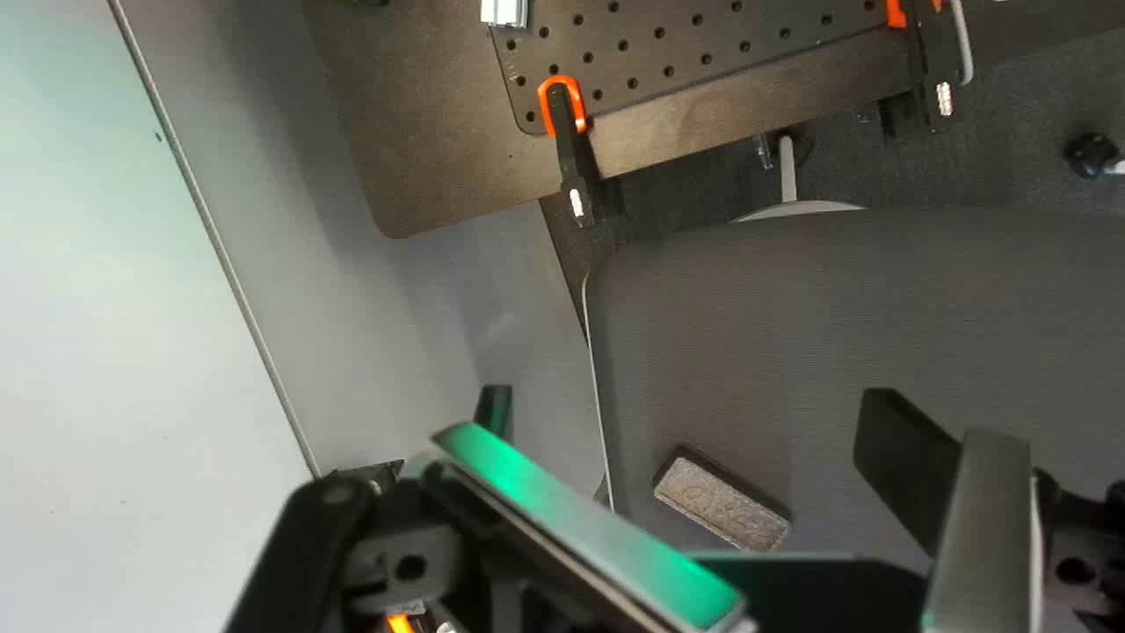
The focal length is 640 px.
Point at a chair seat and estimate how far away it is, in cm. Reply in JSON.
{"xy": [845, 334], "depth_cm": 56.9}
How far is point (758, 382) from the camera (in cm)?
60.0
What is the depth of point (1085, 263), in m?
0.502
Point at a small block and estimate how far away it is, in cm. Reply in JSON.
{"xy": [725, 504], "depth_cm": 61.2}
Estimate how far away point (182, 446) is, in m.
0.466
